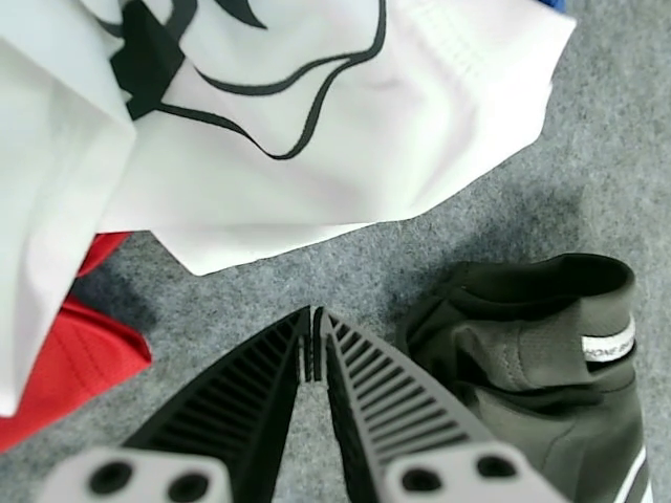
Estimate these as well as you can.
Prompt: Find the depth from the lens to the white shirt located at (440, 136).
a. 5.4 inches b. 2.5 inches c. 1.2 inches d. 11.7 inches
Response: a

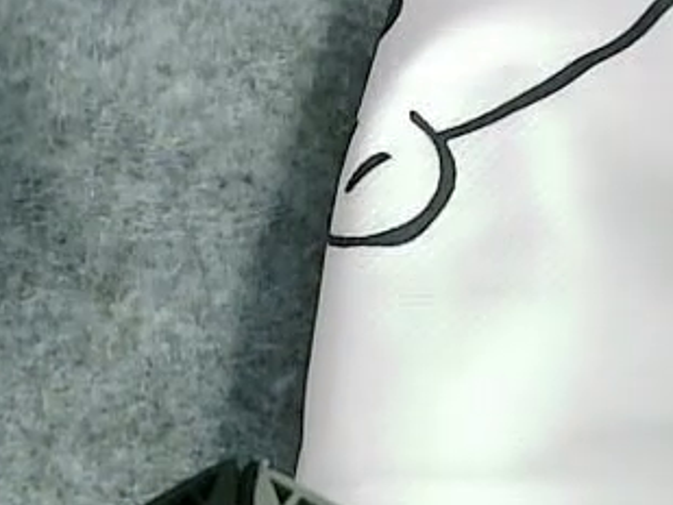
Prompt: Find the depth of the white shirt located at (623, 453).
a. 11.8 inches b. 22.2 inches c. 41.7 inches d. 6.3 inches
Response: d

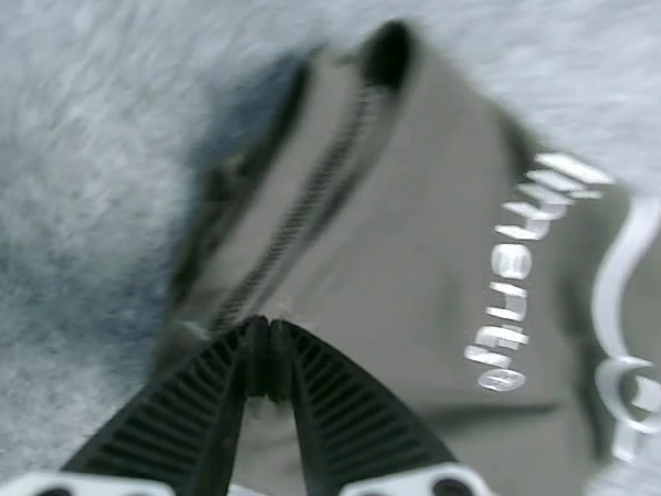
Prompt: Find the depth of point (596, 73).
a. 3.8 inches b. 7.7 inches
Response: b

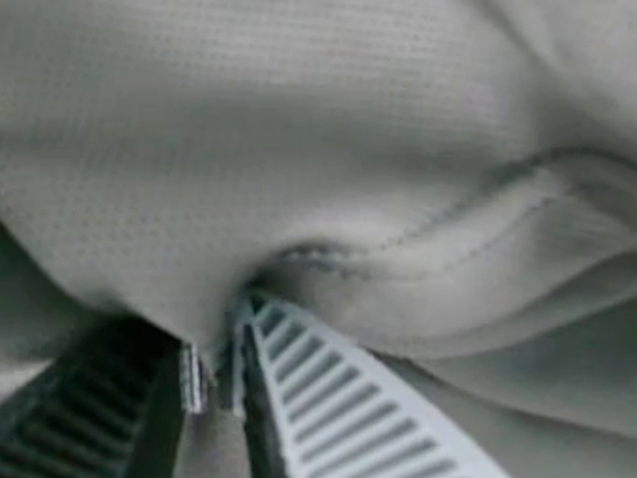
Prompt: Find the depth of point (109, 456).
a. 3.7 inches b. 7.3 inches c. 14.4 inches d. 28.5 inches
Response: a

